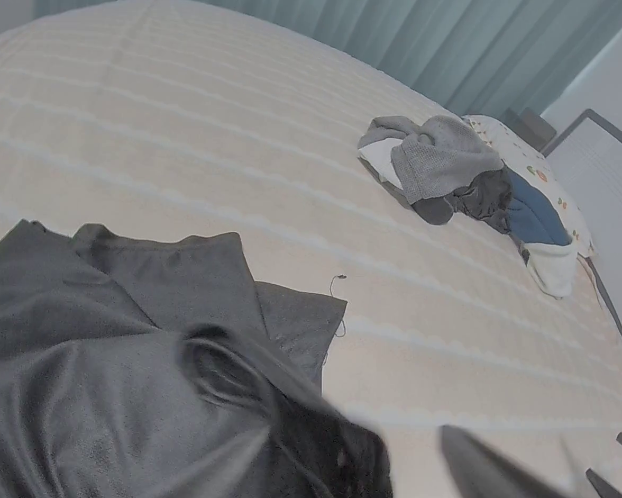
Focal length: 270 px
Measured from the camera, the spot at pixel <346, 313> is 9 inches away.
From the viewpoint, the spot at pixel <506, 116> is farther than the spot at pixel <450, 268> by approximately 39 inches.
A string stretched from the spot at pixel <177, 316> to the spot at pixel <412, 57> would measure 61 inches.
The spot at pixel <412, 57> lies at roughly 47 inches from the camera.
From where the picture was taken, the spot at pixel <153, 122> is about 12 inches away.
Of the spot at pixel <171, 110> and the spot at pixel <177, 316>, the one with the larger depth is the spot at pixel <171, 110>.
